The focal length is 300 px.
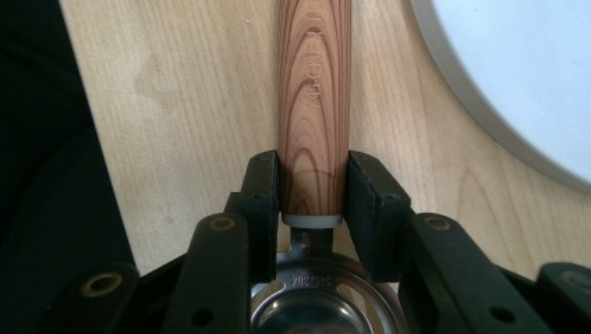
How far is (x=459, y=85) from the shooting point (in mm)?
101

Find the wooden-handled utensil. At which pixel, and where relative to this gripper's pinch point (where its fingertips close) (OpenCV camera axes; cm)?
(314, 105), offset (-0.3, -2.4, -2.8)

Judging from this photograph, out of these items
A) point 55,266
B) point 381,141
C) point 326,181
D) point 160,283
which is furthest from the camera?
point 55,266

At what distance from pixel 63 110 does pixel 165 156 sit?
157 mm

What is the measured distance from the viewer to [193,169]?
0.365 ft

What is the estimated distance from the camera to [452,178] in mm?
109

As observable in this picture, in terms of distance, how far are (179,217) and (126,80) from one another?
0.176 ft

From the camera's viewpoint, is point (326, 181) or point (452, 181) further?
point (452, 181)

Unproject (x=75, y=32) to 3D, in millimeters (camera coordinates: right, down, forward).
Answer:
(-78, -48, 108)

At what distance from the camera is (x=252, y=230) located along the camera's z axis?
0.073m

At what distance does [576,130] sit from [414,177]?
51mm

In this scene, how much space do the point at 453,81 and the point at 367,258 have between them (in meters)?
0.068

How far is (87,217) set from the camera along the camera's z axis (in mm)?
190

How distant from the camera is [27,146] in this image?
201mm

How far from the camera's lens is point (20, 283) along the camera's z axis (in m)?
0.190

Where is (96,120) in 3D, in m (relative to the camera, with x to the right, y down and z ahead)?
(-0.073, -0.017, 0.110)

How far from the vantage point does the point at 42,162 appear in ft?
0.677

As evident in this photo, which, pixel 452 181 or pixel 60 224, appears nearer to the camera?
pixel 452 181
